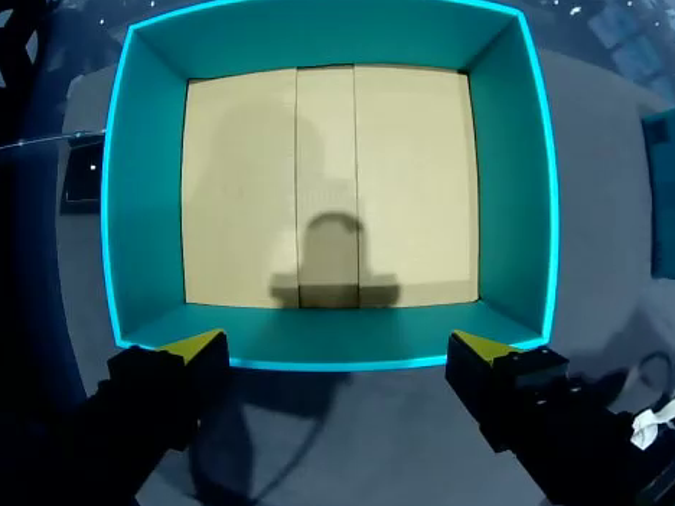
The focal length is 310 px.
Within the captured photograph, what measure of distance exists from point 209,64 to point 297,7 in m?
0.137

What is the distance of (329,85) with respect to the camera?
0.312 m

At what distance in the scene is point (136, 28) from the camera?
0.179m

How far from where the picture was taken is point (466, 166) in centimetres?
32.3

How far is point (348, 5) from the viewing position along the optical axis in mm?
197

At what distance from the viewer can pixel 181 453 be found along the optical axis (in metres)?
0.376

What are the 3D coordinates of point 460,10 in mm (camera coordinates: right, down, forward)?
(108, -212, 190)

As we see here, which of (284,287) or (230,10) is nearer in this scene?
(230,10)

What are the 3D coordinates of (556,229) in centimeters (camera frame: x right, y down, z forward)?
(17.1, -1.5, 19.6)

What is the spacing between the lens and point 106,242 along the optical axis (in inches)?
8.01

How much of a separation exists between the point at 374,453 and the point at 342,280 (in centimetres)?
26.4

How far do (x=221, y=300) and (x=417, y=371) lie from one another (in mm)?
252

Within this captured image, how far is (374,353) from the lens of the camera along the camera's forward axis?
0.719 ft

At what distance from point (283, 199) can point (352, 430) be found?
0.310m

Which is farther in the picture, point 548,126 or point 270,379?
point 270,379

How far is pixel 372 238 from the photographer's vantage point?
332 mm

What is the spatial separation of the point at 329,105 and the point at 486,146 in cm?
18.3

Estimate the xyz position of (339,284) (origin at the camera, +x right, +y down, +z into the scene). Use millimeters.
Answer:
(2, 35, 336)

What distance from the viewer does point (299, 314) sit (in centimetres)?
31.8

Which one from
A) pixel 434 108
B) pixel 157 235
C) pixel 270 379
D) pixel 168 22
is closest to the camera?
pixel 168 22

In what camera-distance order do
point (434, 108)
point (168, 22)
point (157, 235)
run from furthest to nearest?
point (434, 108) → point (157, 235) → point (168, 22)

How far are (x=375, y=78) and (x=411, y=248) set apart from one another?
0.662 ft

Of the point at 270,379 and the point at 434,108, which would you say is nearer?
the point at 434,108
